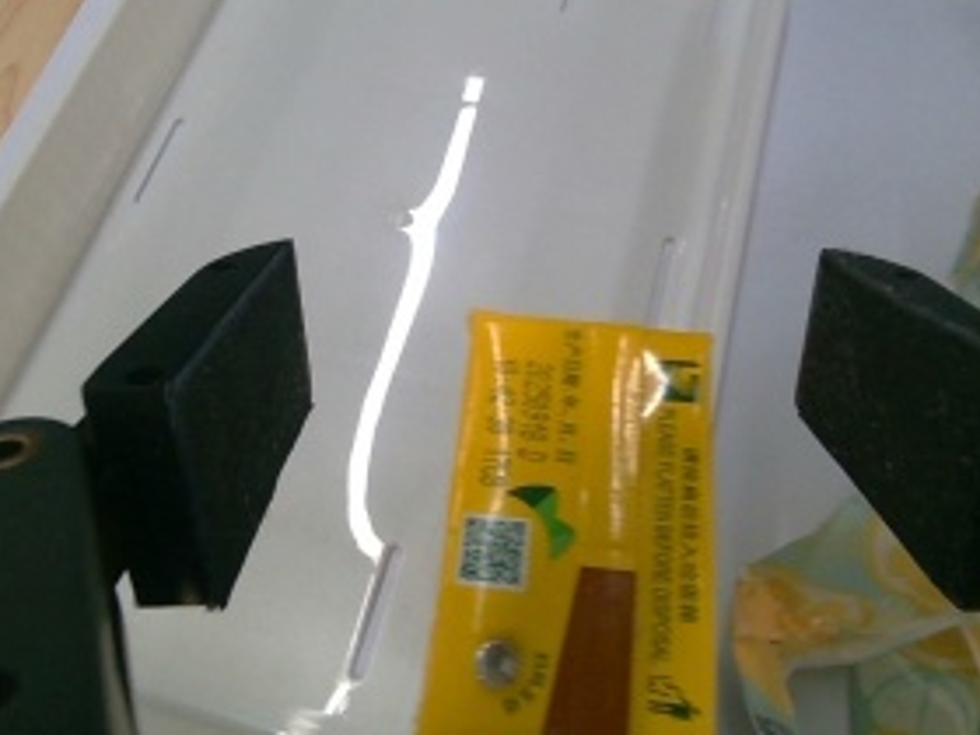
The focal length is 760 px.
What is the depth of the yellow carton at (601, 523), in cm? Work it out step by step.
True size ≈ 3.8 cm
Edges: (449, 523), (708, 523)
Apparent size = 708 - 449 = 259 px
Depth = focal length × true size / apparent size = 760 × 3.8 / 259 = 11.2 cm
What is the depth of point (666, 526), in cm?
11.0
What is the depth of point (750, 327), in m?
0.236
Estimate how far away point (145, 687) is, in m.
0.199
